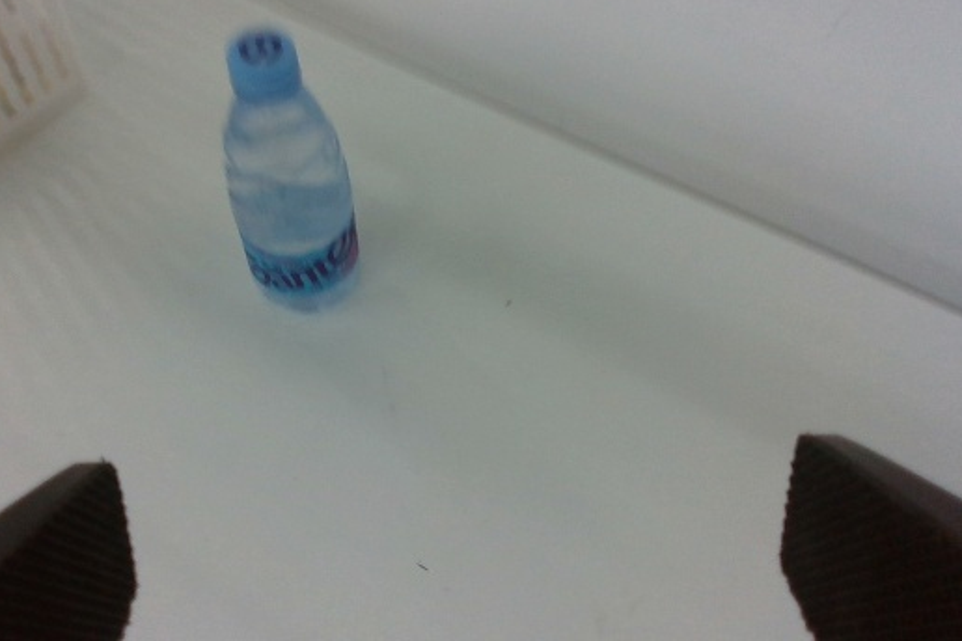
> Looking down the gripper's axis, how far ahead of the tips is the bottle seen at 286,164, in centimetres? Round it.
Roughly 31 cm
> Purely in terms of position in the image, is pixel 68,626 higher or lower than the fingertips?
Lower
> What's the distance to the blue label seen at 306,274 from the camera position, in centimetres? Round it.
Roughly 48 cm
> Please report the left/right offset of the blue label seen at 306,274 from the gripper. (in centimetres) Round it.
Left 7 cm
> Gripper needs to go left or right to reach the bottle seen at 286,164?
Left
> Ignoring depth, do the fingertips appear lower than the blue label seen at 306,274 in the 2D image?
Yes
